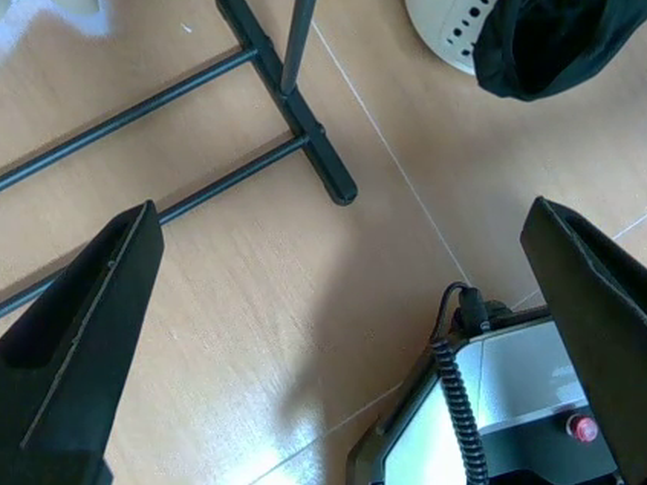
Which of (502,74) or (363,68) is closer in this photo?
(502,74)

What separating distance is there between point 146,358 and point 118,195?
0.250m

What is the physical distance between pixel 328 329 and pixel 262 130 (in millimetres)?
331

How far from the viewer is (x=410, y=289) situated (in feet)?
2.643

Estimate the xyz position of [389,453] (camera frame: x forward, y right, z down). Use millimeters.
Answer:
(546, 70, 228)

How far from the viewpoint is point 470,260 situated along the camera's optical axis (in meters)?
0.825

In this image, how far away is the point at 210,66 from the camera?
78.6 cm

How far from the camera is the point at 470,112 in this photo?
2.794 feet

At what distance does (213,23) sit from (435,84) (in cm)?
38.0

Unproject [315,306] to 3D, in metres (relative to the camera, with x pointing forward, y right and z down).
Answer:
(0.780, -0.014, 0.099)

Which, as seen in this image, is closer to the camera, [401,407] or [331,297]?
[401,407]

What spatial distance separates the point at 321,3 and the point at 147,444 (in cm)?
74.8

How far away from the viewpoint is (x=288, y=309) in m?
0.774

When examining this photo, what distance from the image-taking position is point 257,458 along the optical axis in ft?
2.446

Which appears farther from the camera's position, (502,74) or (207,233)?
(207,233)

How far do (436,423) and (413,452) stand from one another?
0.131ft

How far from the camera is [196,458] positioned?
733mm

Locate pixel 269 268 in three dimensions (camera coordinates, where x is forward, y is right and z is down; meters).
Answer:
(0.776, -0.085, 0.039)

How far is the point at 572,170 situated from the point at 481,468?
56.6 centimetres

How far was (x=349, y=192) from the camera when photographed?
2.573 feet

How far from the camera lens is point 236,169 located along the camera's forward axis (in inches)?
30.56
